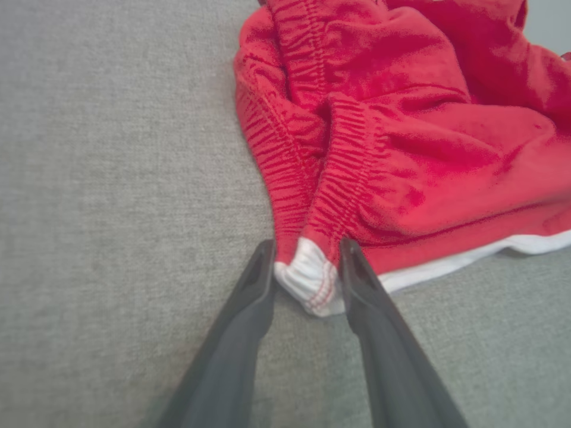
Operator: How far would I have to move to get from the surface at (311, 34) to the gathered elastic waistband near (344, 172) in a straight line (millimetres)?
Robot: They're about 71mm apart.
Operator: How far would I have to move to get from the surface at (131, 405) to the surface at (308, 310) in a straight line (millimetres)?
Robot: They're about 56mm apart.
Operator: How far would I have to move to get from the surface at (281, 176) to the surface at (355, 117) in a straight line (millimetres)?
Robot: They're about 38mm apart.
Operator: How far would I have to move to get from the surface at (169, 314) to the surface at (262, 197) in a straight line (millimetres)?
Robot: They're about 53mm apart.
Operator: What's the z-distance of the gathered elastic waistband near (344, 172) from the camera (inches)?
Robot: 4.4in or so.
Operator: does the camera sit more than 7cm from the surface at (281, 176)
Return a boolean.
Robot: true
